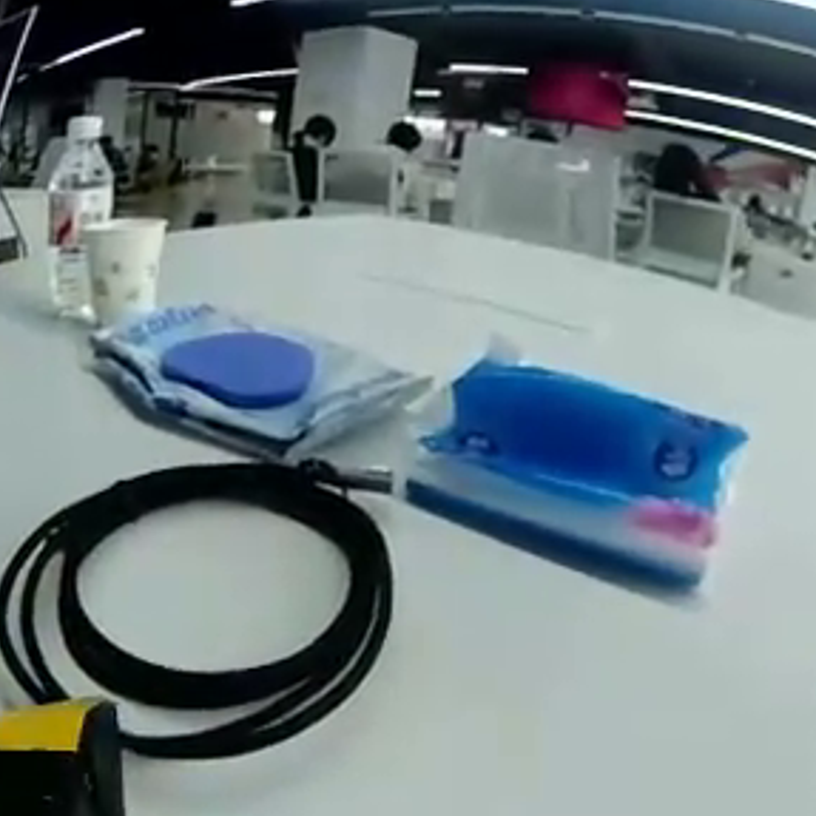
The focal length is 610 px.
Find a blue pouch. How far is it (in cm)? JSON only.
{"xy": [572, 467], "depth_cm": 25.5}
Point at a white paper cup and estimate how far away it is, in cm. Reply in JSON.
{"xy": [117, 245], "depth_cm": 39.2}
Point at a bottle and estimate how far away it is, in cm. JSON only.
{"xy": [81, 191], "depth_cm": 40.3}
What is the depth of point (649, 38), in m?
4.153
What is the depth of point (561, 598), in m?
0.222
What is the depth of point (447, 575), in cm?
22.6
